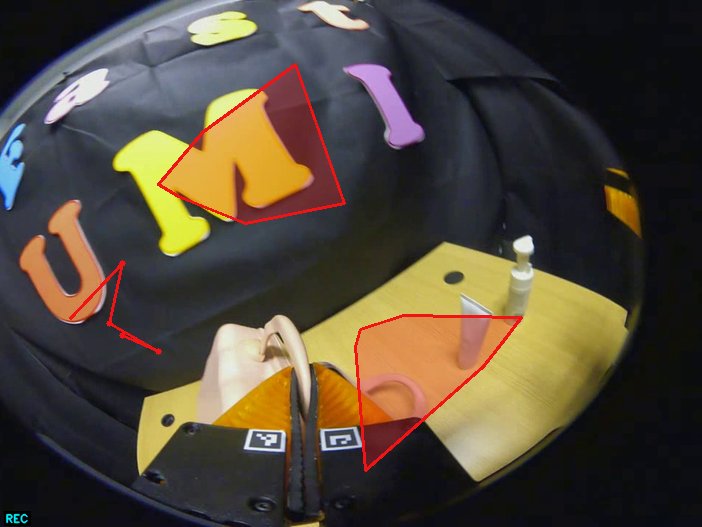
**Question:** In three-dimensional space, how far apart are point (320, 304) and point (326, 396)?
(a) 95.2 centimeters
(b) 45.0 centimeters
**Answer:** b

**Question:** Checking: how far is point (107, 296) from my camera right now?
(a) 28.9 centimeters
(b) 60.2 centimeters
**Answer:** a

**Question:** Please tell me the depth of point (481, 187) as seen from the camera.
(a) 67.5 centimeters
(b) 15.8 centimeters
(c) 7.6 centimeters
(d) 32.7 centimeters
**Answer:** a

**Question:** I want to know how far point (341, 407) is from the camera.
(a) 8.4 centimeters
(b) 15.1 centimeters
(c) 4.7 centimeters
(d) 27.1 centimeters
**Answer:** a

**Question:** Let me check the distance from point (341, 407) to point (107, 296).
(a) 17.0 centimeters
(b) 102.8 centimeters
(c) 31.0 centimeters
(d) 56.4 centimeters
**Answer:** d

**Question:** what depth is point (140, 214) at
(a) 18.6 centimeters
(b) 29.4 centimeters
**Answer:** b

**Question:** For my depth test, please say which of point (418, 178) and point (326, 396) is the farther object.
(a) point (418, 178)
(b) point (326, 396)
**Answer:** a

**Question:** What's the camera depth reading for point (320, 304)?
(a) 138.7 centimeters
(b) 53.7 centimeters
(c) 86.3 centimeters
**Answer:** b

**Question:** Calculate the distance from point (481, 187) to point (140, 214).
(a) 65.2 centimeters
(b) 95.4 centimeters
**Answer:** b

